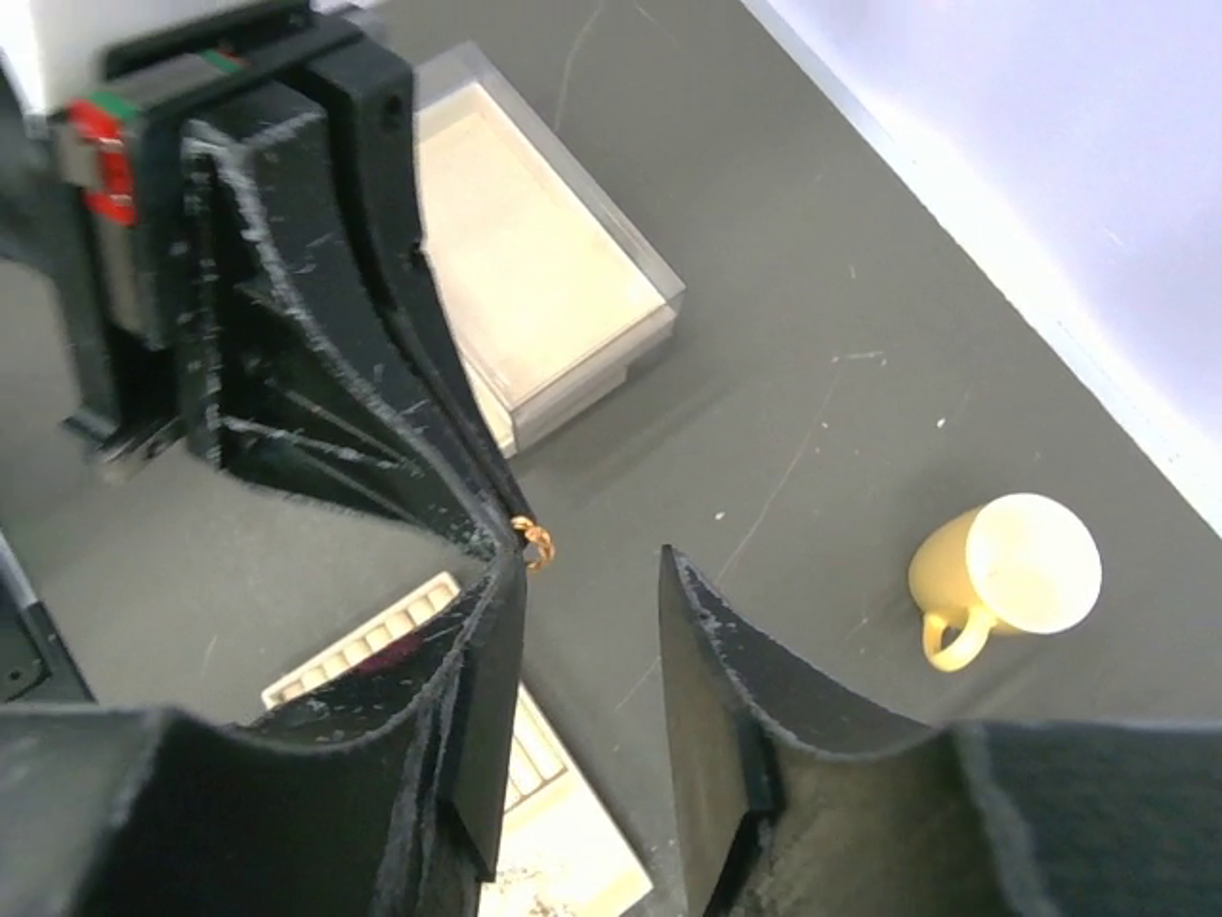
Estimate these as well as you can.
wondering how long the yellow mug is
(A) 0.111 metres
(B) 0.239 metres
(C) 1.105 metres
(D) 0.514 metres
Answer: A
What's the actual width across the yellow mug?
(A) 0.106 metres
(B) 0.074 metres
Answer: B
